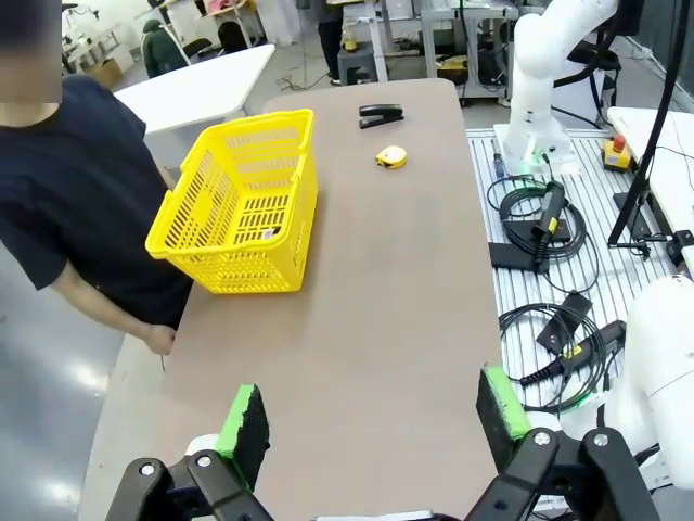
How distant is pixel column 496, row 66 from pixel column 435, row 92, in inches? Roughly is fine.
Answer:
roughly 67 inches
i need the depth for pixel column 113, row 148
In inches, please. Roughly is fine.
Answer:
roughly 27 inches
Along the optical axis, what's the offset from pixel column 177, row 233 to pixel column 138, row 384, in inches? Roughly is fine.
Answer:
roughly 41 inches
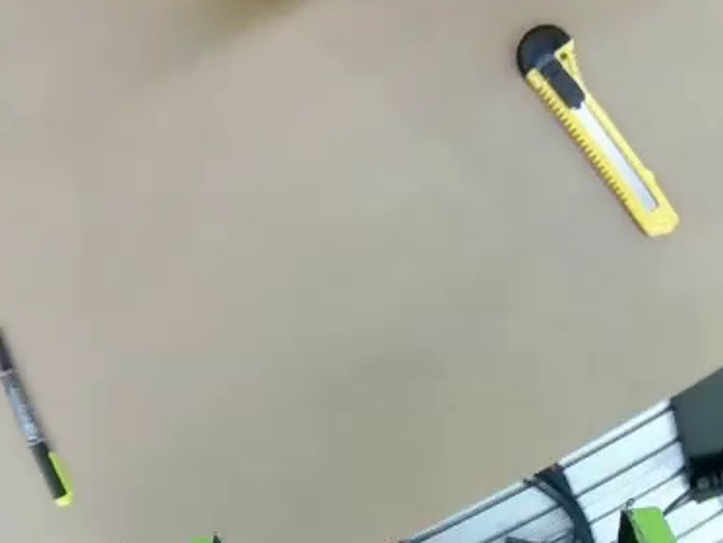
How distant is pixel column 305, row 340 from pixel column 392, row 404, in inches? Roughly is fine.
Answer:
roughly 3 inches
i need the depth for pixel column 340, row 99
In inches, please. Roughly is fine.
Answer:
roughly 16 inches
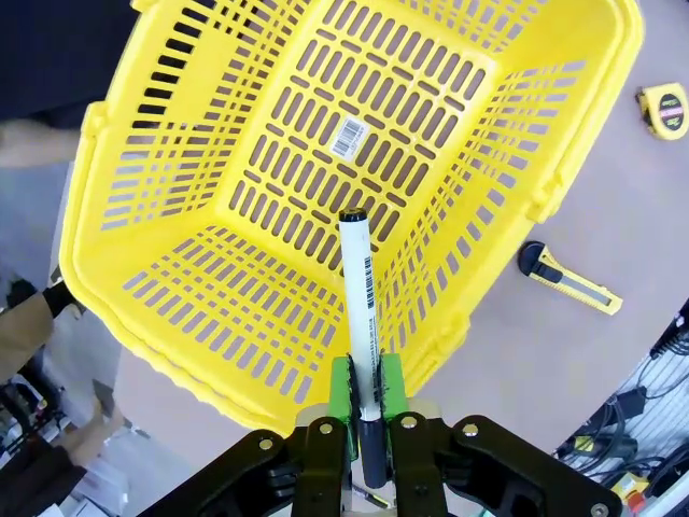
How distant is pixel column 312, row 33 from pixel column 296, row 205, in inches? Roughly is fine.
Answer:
roughly 7 inches
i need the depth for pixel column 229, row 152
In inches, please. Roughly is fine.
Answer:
roughly 14 inches
